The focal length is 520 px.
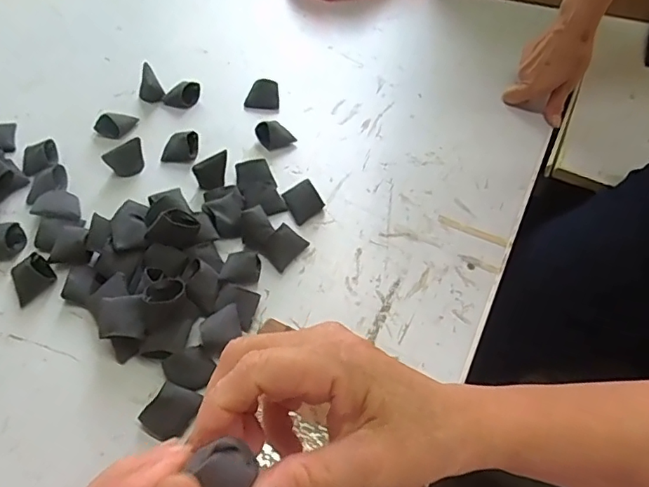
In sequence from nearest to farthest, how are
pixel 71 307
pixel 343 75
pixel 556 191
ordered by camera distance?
pixel 71 307
pixel 556 191
pixel 343 75

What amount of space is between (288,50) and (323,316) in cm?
42.7

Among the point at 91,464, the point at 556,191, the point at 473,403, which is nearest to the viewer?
the point at 473,403

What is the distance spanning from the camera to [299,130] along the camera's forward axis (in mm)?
642

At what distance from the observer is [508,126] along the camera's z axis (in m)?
0.66

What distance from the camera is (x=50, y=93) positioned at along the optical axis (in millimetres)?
680

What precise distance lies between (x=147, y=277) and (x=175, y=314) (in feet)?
0.14

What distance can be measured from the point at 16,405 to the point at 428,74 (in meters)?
0.60

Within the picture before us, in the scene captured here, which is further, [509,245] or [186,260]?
[509,245]

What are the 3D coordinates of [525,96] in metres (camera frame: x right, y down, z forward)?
(0.255, -0.187, 0.661)

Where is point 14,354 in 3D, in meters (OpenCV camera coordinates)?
(-0.275, 0.098, 0.462)

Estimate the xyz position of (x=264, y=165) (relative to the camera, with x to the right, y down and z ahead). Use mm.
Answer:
(-68, -87, 583)

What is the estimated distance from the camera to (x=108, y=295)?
1.540ft

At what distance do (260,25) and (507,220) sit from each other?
1.520 feet

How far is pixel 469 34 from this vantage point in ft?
2.54

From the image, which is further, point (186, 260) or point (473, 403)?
point (186, 260)

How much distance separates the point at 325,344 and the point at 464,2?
0.78 meters

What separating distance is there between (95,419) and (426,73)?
0.57m

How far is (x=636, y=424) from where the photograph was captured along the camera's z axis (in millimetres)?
278

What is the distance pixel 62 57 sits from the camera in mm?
721

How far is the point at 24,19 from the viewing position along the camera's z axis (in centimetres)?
77.5

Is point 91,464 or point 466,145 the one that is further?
point 466,145

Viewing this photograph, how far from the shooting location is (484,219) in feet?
1.88
